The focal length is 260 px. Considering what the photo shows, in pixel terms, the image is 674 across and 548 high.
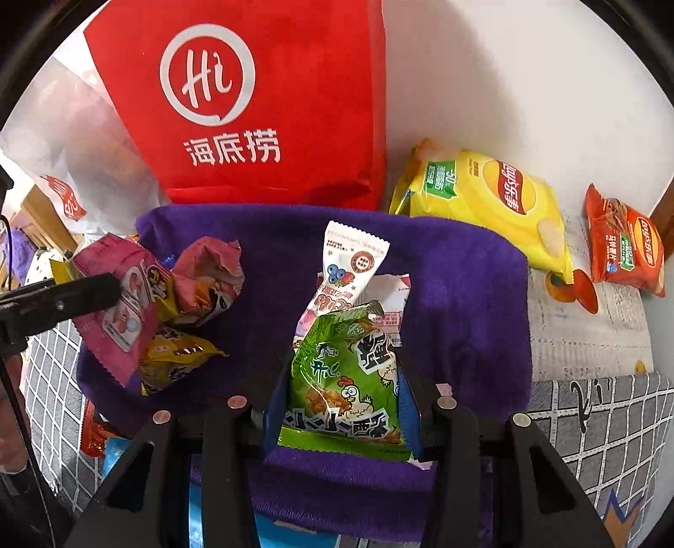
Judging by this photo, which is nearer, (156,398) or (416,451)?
(416,451)

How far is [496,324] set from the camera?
0.145 metres

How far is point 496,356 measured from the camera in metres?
0.135

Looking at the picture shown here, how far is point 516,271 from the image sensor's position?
15.2cm

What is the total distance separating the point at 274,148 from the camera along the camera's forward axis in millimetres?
160

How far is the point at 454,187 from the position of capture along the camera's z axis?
7.38 inches

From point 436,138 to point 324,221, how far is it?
0.157m

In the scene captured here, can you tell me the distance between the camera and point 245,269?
0.677 feet

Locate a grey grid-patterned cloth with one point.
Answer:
[597, 425]

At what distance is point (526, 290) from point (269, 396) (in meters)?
0.168

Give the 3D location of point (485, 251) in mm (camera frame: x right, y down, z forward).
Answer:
(104, -25, 166)

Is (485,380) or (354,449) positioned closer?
(354,449)

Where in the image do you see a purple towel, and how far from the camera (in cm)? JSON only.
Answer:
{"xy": [463, 295], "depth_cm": 16.9}

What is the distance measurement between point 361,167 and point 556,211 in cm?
20.0

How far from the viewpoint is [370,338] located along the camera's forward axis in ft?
0.332

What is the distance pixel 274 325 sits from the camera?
0.181 m

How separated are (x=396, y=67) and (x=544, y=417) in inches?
12.41

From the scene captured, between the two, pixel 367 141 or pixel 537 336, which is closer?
pixel 367 141

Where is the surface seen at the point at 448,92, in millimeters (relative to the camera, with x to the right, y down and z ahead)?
(102, -186, 182)
